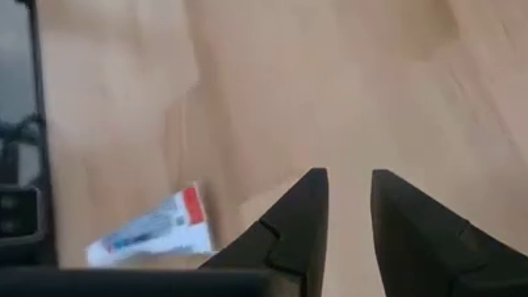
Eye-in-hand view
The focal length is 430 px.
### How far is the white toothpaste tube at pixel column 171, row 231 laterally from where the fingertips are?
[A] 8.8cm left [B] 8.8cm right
[A]

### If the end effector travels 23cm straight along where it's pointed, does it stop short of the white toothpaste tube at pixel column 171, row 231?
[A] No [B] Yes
[A]

